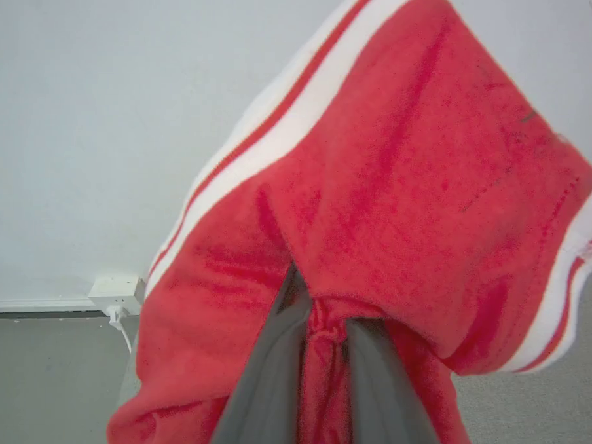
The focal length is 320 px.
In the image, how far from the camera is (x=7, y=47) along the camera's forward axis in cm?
39.4

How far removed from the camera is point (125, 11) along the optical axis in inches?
13.95

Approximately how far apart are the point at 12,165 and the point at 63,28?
0.28 metres

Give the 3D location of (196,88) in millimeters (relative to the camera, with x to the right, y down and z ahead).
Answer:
(-123, -166, 414)

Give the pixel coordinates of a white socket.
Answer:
(113, 293)

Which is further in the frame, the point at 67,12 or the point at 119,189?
the point at 119,189

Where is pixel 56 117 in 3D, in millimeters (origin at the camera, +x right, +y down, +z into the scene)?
(-322, -141, 464)

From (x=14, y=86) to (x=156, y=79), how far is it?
0.19 metres

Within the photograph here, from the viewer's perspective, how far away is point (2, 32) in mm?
380

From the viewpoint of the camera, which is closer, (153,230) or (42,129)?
(42,129)

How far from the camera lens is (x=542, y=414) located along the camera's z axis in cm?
32.7

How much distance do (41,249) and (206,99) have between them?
0.46 m

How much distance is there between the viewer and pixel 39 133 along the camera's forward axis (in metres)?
0.49

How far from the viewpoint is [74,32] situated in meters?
0.38

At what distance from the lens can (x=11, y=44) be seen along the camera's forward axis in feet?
1.28

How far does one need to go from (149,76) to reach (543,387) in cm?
60.2

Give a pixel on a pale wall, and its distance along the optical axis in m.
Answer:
(50,121), 0.468 m

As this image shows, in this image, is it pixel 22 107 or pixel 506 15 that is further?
pixel 22 107

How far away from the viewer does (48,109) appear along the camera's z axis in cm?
45.4
